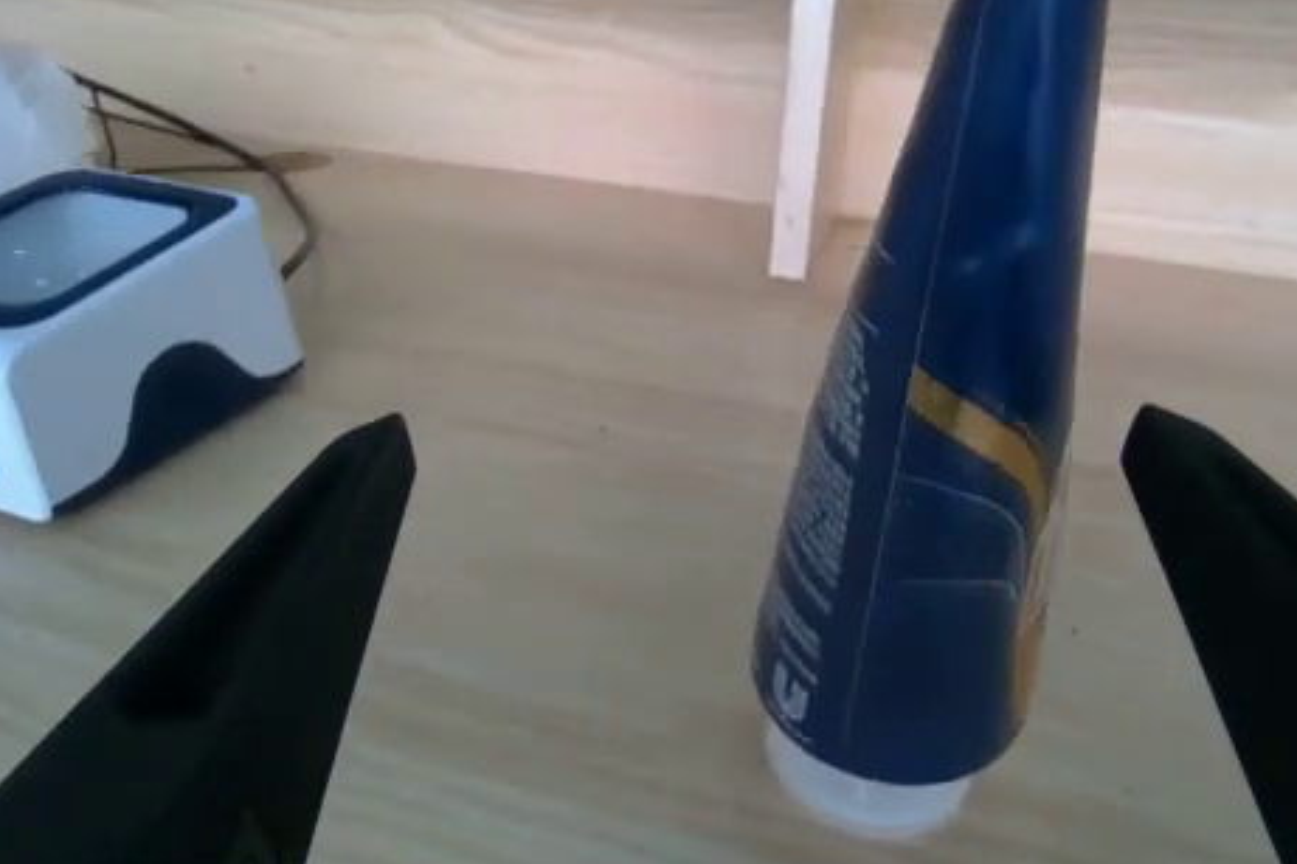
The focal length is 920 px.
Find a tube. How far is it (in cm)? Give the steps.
Position in the image: (921, 507)
Edges: (823, 376), (1071, 412)
Size in pixels = sqrt((1071 - 823)^2 + (412 - 376)^2) = 251 px
Real size ≈ 3.6 cm
Distance = focal length * real size / size in pixels = 920 * 3.6 / 251 = 13.2 cm
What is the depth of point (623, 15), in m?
0.51
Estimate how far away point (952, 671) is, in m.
0.15
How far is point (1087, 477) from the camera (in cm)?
31.9
